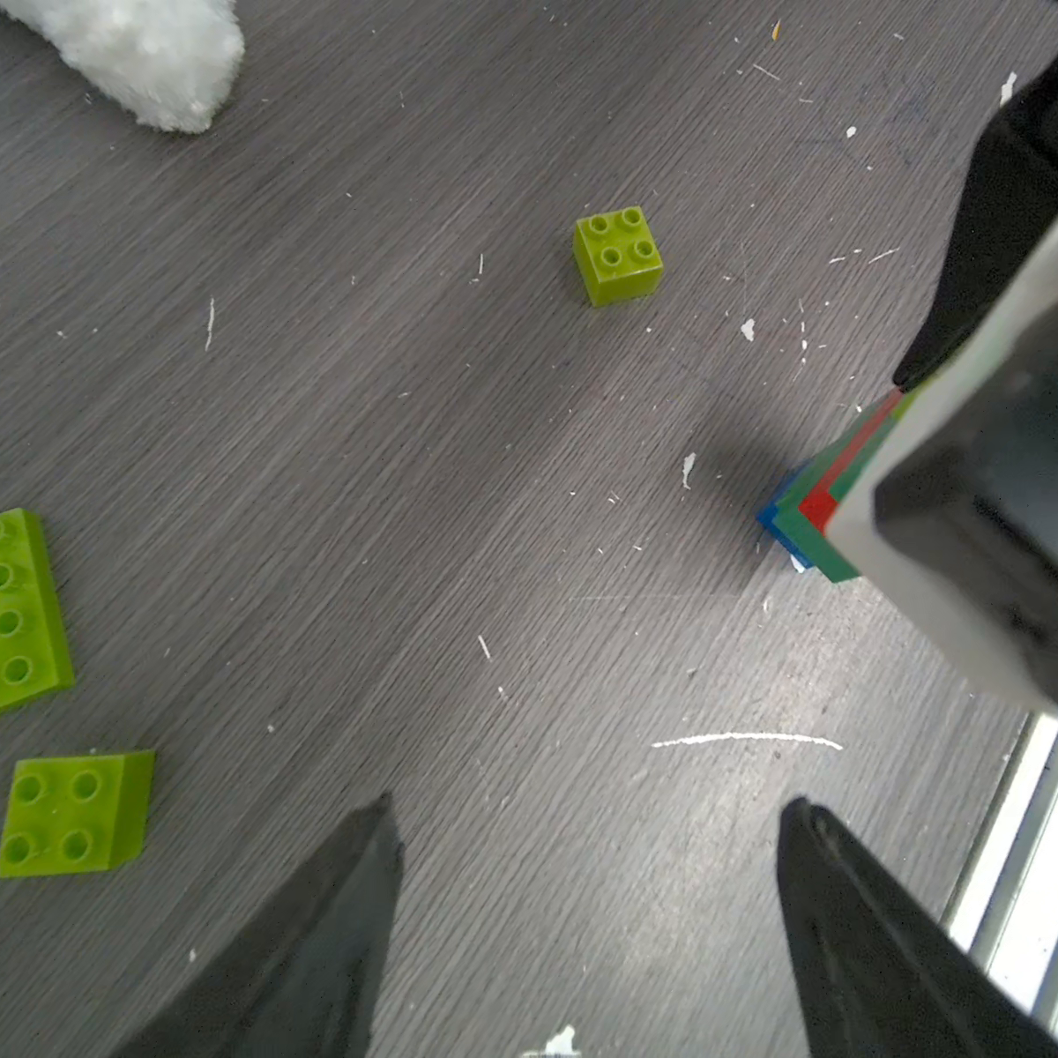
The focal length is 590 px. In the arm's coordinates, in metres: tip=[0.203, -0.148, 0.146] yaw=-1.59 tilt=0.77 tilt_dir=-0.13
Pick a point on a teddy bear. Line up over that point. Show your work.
Teddy bear: pixel (159, 53)
Spot straight below the gripper: (541, 762)
Gap right in the picture: about -0.151 m
Gap up in the picture: about 0.240 m
Picture right, in the arm's axes = (cos(yaw), sin(yaw)) = (cos(-1.59), sin(-1.59)) = (-0.019, -1.000)
Picture up, in the arm's axes = (-sin(yaw), cos(yaw)) = (1.000, -0.019)
Move = gap right * picture right + gap up * picture up = -0.151 * (-0.019, -1.000) + 0.240 * (1.000, -0.019) = (0.243, 0.146) m
Target = tip + move = (0.203, -0.148) + (0.243, 0.146) = (0.446, -0.002) m
Length of the move = sqrt(0.243^2 + 0.146^2) = 0.283 m
Lined up before the move (within 0.02 m)? 0.283 >= 0.02, so no
